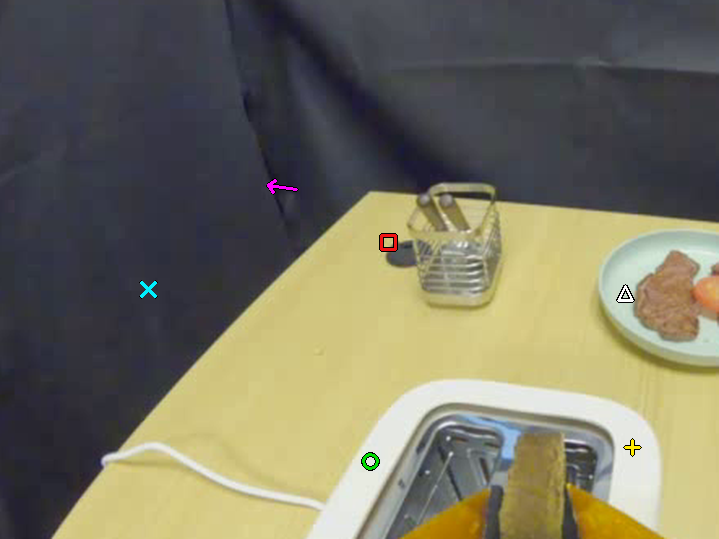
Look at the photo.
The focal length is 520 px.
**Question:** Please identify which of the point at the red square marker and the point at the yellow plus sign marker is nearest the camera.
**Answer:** point at the yellow plus sign marker

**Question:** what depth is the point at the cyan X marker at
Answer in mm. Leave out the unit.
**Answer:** 808

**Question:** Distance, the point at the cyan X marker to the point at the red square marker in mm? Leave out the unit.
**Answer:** 425

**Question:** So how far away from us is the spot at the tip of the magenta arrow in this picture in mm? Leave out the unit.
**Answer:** 934

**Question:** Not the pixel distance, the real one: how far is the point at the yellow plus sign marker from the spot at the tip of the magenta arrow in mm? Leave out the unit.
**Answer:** 851

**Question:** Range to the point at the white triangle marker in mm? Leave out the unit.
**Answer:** 456

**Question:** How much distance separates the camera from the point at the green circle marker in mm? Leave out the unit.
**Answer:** 198

